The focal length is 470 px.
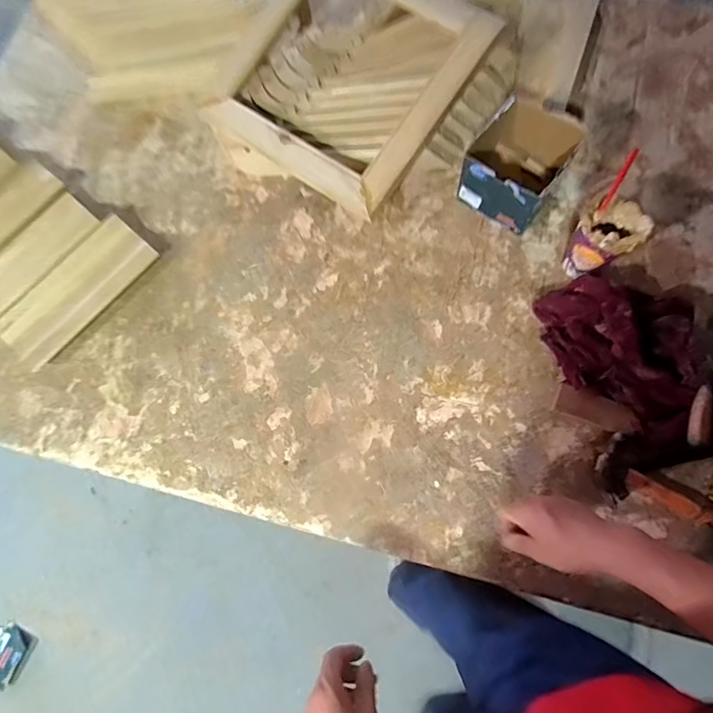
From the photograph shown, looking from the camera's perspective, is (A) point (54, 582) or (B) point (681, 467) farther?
(A) point (54, 582)

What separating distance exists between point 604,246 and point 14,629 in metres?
1.754

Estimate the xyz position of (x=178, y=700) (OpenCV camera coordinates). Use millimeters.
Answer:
(-501, 970, 1294)

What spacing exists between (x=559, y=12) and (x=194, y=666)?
1.805 meters

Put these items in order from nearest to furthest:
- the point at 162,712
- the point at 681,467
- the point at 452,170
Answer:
1. the point at 681,467
2. the point at 452,170
3. the point at 162,712

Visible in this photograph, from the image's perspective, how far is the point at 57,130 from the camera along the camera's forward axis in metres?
0.889

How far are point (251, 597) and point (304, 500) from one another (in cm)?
87.9

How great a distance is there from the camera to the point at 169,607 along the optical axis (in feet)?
4.467

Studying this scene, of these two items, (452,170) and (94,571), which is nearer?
(452,170)

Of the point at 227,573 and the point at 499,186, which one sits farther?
the point at 227,573

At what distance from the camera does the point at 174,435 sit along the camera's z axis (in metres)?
0.742

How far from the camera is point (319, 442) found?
2.389 feet

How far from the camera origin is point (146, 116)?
34.88 inches

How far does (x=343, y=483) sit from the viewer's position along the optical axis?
709mm

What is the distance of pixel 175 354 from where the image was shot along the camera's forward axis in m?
0.778

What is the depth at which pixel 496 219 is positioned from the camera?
2.620 feet

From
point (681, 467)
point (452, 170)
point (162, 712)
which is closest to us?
point (681, 467)

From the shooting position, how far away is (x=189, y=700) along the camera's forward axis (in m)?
1.296

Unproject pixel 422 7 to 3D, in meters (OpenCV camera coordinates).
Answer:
(0.110, -0.575, 0.790)

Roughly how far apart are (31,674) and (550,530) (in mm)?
1527

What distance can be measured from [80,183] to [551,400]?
0.892 meters

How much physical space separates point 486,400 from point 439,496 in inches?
6.51

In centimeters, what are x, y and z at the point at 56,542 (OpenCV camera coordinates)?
(-88.7, 55.5, 138.9)
